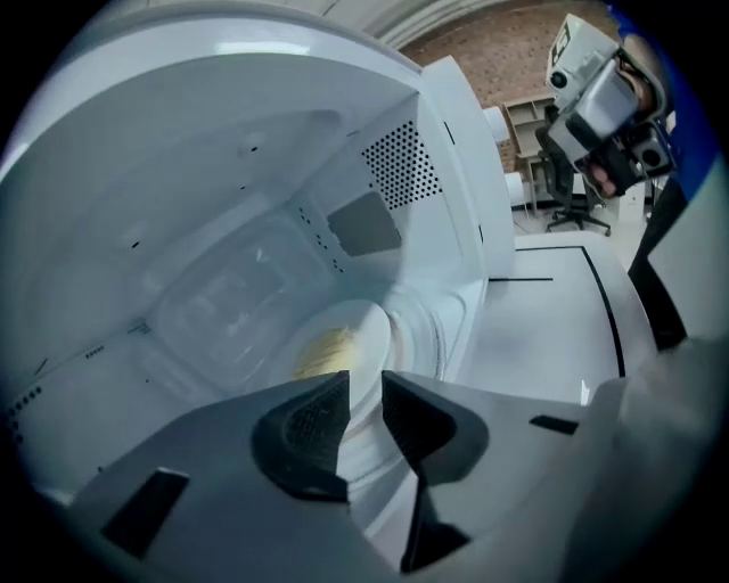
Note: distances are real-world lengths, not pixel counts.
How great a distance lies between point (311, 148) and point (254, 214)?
0.406 ft

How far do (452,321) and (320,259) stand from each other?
244mm

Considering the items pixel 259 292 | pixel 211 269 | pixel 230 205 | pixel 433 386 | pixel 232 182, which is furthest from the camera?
pixel 259 292

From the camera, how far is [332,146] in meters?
0.142

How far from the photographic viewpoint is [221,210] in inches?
5.77

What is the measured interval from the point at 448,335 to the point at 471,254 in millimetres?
82

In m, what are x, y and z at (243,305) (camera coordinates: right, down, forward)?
(-0.179, 0.027, 0.224)

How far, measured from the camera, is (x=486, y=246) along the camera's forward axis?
6.58 inches

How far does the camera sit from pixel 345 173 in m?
0.165

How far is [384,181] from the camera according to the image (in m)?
0.150

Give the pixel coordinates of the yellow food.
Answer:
[326,350]

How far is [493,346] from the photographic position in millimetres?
148

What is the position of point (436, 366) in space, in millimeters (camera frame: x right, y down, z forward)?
(55, 59, 118)

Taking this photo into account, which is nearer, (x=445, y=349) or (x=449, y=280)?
(x=445, y=349)

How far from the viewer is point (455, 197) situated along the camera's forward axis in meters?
0.126

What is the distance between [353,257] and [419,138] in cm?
17.8

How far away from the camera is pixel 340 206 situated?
0.203 metres

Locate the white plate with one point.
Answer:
(361, 341)
